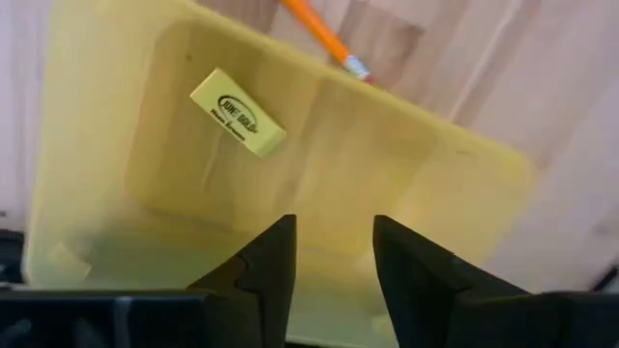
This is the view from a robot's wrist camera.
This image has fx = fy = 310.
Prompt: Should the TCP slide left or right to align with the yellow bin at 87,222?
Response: Confirmed: left.

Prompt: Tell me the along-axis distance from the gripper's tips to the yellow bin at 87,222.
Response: Close to 0.066 meters.

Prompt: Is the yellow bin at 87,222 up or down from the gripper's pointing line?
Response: It's down.

